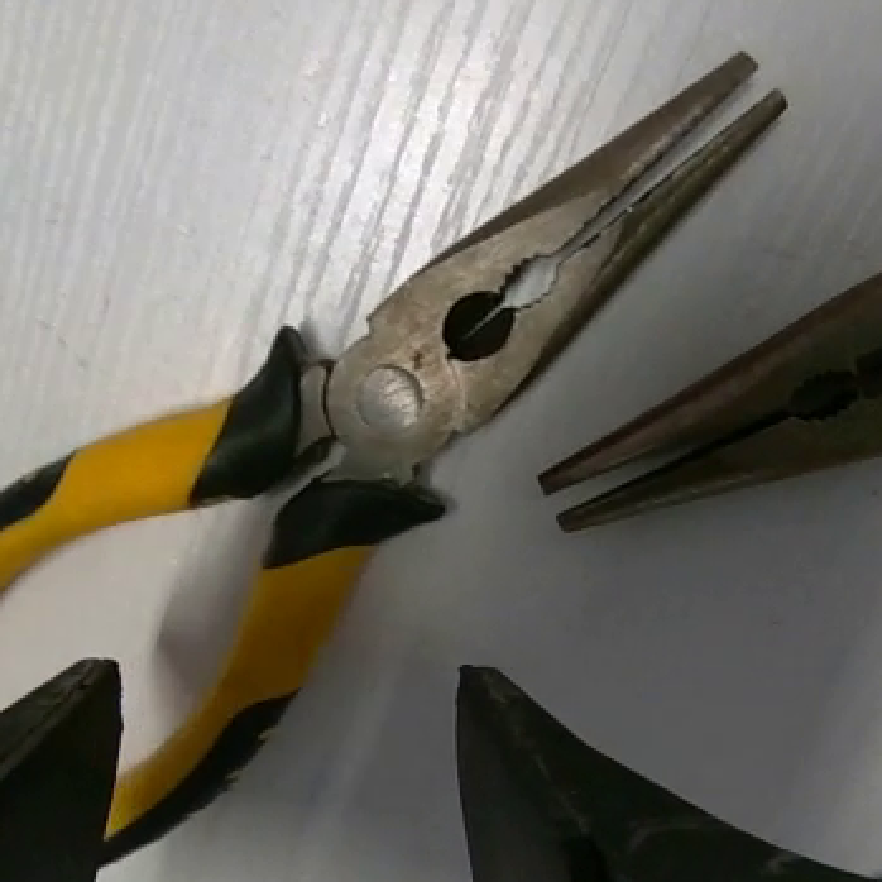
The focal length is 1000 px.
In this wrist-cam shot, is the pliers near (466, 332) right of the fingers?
Yes.
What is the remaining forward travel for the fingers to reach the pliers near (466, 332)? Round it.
3 centimetres.
